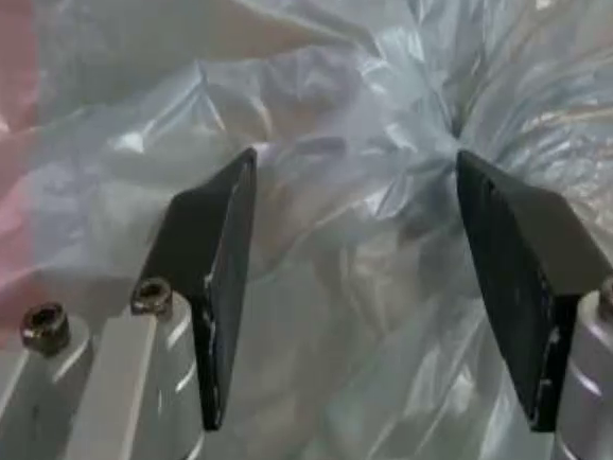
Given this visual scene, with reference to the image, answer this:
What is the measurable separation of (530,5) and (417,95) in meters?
0.04

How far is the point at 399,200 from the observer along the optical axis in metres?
0.14

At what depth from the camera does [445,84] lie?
0.491 feet

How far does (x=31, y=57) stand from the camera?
0.14 metres

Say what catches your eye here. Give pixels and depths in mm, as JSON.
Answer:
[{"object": "bag", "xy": [396, 63], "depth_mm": 146}]

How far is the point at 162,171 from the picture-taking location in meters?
0.14

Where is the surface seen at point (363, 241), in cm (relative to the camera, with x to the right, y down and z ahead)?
(1.5, 0.2, 13.5)

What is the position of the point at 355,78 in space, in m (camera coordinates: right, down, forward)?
(0.014, -0.032, 0.143)

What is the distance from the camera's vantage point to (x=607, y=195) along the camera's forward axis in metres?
0.14

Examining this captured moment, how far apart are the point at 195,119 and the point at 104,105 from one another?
0.084 feet

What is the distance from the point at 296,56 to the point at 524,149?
0.07 metres

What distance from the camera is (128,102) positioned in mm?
142

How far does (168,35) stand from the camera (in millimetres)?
143

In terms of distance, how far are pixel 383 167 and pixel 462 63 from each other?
3.8cm

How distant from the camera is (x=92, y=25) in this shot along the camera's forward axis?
0.14 metres
